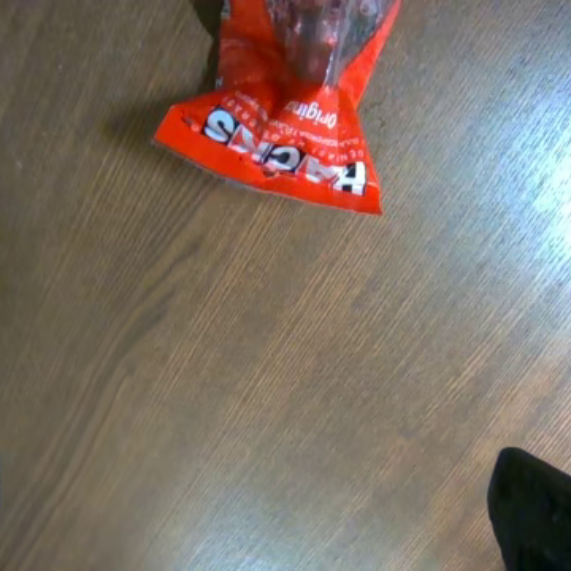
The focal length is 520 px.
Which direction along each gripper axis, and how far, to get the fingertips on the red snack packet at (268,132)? 1.2 centimetres to the right, 3.5 centimetres up and 18.1 centimetres forward.
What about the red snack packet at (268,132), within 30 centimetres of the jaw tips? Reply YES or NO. YES.
